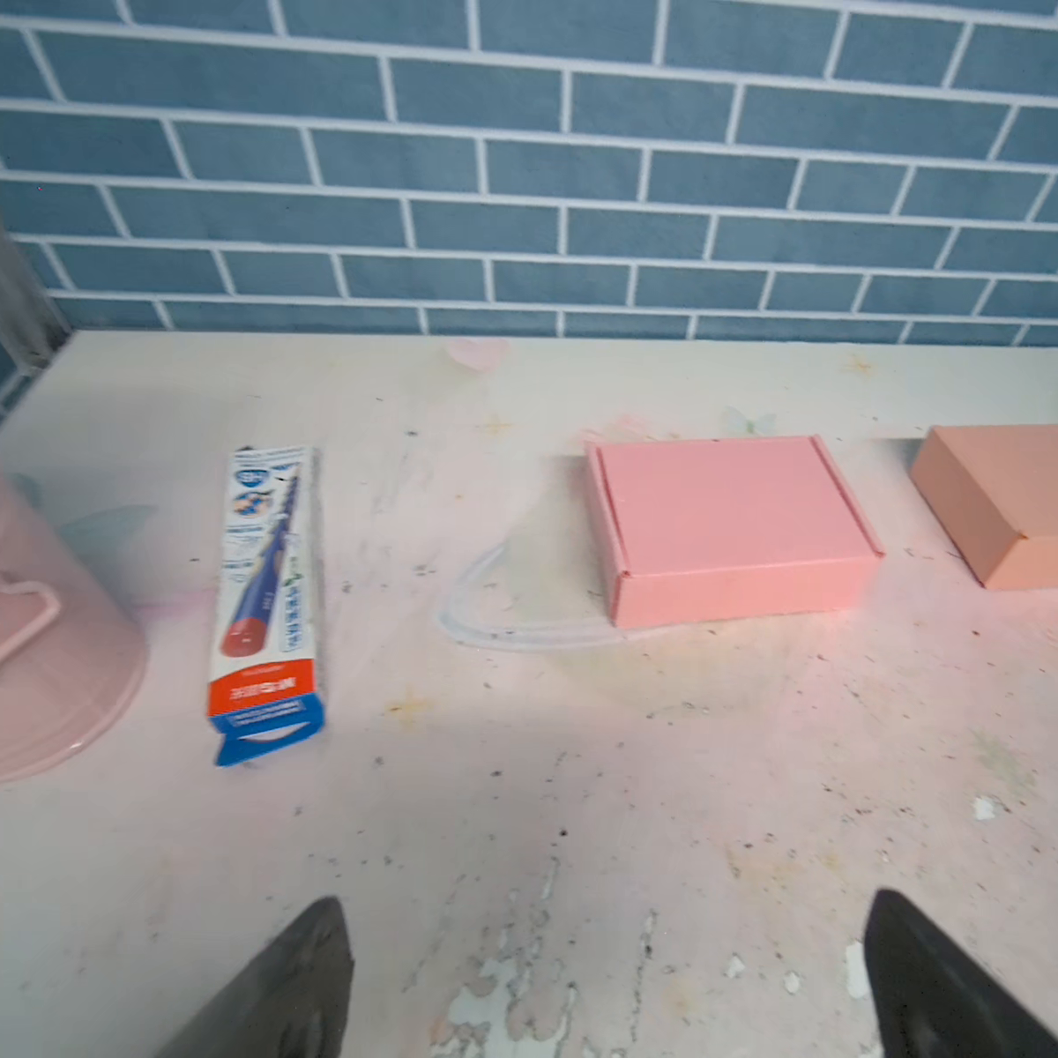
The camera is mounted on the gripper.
the pencil carton at pixel <263, 692> real width: 5.0 centimetres
the salmon-pink paper box at pixel <733, 531> camera range: 33.3 centimetres
